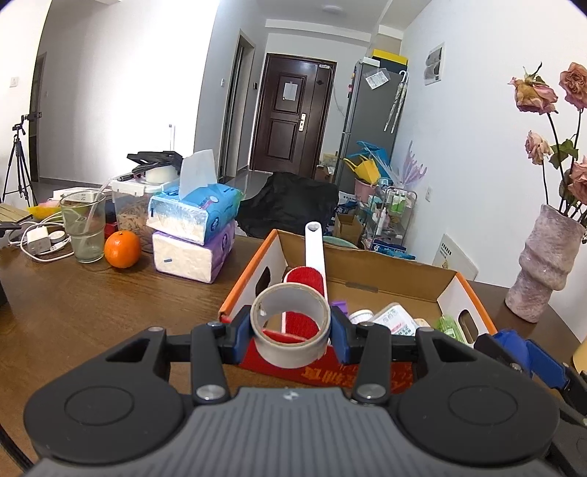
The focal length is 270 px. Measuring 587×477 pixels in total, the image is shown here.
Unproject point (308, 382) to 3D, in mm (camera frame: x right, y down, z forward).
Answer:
(17, 143, 260)

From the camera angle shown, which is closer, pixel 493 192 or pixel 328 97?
pixel 493 192

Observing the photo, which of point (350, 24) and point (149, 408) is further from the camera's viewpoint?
point (350, 24)

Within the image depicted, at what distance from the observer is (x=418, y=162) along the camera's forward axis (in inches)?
75.91

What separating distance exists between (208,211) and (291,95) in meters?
4.409

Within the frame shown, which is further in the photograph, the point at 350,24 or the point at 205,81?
the point at 350,24

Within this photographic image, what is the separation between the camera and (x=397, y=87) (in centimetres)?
238.8

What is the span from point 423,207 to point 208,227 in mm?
1714

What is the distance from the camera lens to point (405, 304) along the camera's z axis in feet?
1.403

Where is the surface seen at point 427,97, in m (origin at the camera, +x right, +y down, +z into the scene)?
(1.096, -1.194, 1.786)

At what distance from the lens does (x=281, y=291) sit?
0.497ft

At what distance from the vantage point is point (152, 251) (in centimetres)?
43.5

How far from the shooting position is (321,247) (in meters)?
0.400

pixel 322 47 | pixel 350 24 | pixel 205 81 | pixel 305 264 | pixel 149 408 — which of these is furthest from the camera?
pixel 322 47

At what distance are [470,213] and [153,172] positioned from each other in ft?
4.349

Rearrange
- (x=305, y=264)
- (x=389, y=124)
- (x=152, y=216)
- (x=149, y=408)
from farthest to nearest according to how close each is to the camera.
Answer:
(x=389, y=124) → (x=305, y=264) → (x=152, y=216) → (x=149, y=408)

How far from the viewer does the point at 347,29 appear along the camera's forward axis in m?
3.243

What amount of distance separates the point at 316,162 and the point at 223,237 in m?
4.276

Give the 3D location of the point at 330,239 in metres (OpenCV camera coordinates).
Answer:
(0.294, -0.043, 2.088)

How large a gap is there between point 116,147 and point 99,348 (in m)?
3.051

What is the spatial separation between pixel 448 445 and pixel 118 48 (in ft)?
11.497

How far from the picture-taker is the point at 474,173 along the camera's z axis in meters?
1.132

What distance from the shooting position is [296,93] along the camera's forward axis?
402.8 centimetres
